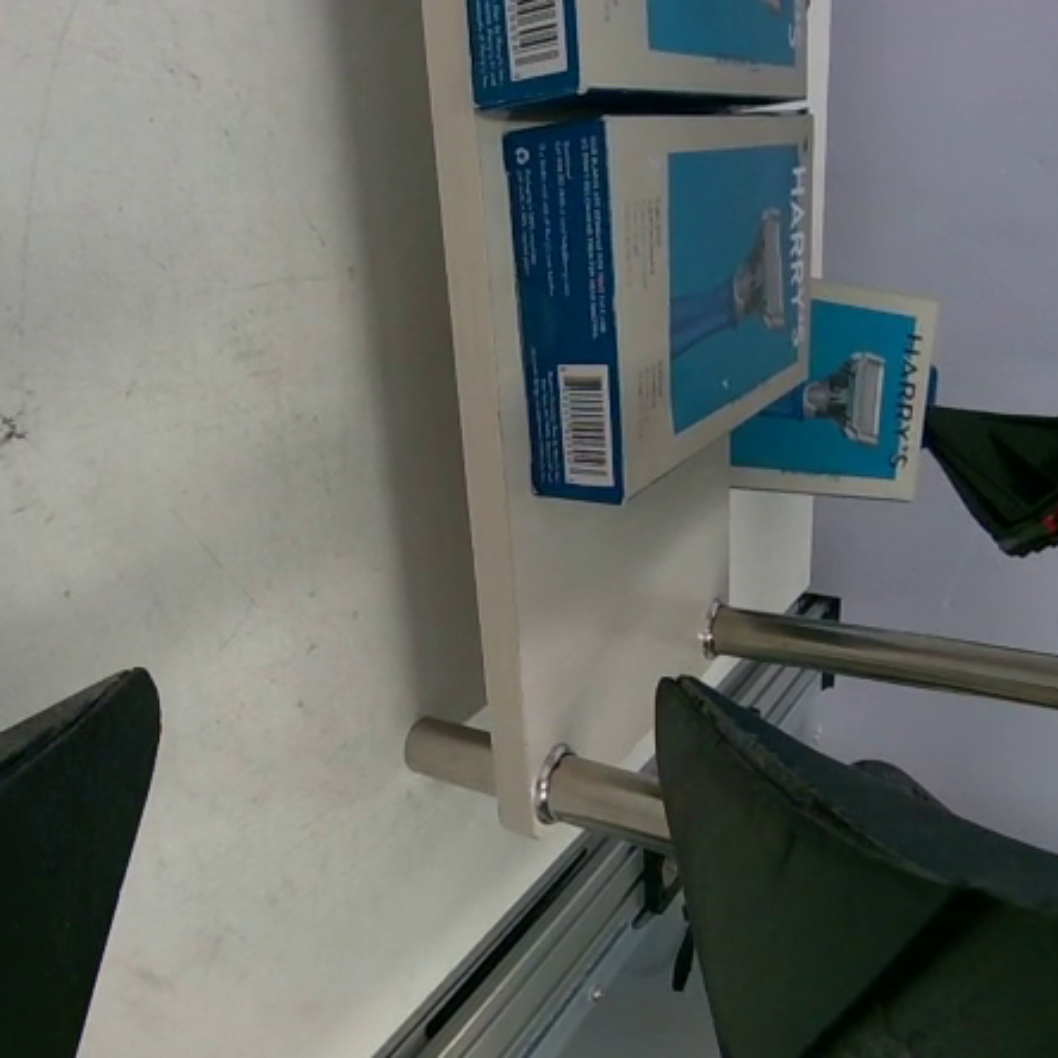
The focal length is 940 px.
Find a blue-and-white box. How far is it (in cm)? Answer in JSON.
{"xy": [661, 227], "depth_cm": 29.2}
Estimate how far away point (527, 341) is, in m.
0.295
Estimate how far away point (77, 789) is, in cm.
11.6
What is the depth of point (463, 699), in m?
0.415
